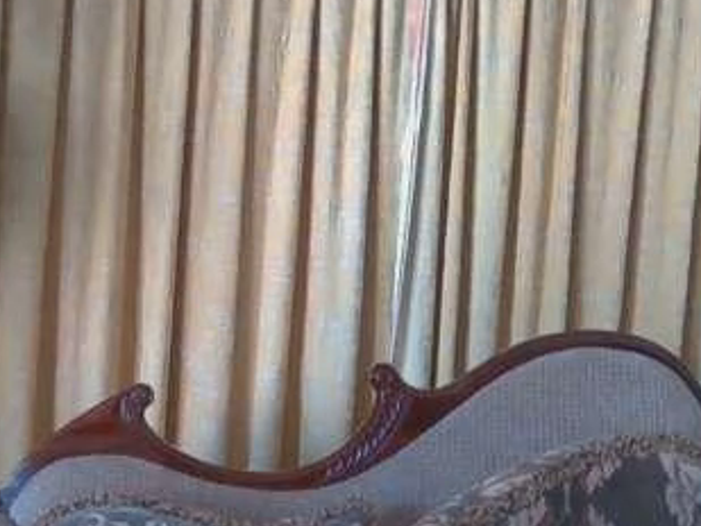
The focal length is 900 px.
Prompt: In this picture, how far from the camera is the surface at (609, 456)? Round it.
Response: 188 cm, roughly.

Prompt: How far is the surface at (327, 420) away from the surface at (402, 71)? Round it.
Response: Roughly 102 cm.

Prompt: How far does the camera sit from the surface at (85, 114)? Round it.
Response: It's about 250 cm away.

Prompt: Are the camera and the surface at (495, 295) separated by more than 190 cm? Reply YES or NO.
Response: YES

